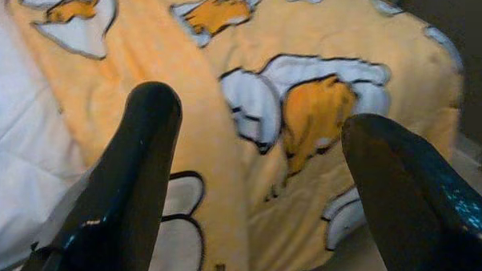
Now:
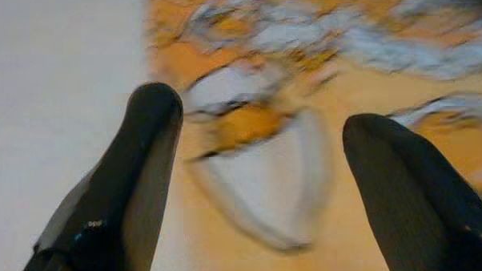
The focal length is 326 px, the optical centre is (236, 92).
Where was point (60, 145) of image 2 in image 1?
out of view
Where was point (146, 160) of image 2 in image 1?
on the gripper
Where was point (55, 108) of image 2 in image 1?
out of view
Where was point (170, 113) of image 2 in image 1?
on the gripper
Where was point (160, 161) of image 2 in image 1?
on the gripper
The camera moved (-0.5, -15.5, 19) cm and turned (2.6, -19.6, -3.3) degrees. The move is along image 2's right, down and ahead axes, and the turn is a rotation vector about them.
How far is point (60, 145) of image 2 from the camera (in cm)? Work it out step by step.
Same point in image 1: out of view, so can't triangulate
Estimated depth: about 35.5 cm
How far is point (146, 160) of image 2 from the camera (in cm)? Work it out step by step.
Same point in image 1: it moves with the camera, so can't triangulate
Estimated depth: about 7.1 cm
